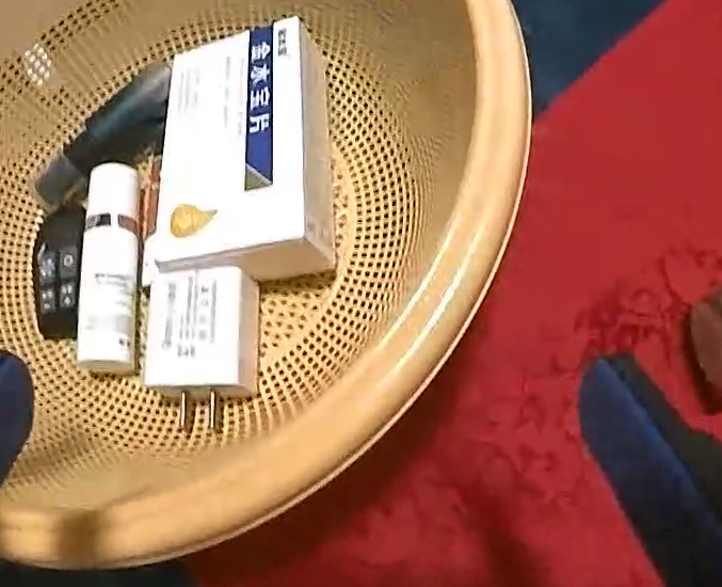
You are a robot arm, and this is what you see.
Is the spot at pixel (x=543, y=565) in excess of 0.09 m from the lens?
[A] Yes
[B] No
A
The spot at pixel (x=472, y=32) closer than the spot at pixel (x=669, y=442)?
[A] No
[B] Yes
A
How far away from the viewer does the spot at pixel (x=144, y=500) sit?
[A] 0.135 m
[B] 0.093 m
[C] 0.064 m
A
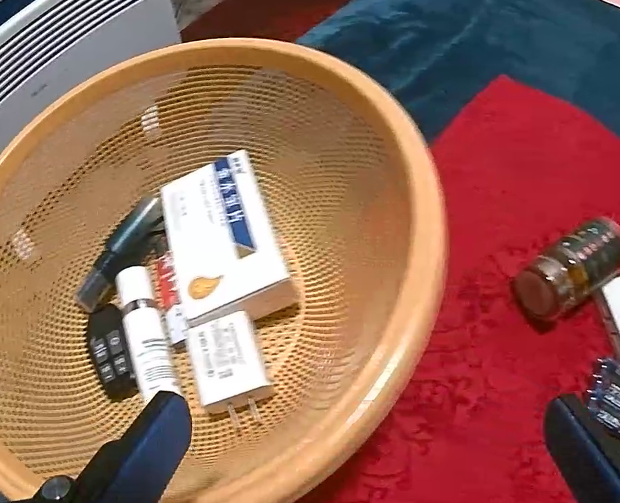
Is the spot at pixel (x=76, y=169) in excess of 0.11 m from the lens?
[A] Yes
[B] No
A
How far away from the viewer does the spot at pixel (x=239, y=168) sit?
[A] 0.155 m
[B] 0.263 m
B
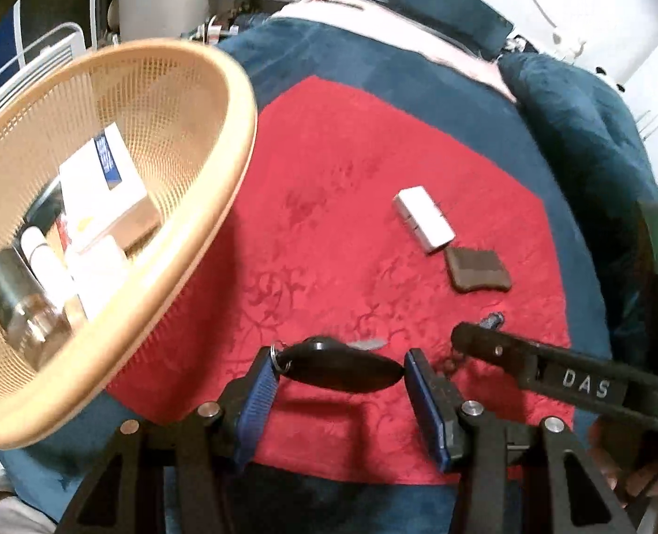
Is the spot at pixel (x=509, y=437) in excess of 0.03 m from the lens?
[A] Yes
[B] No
A
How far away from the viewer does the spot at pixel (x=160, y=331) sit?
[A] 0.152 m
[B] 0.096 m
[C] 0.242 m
A
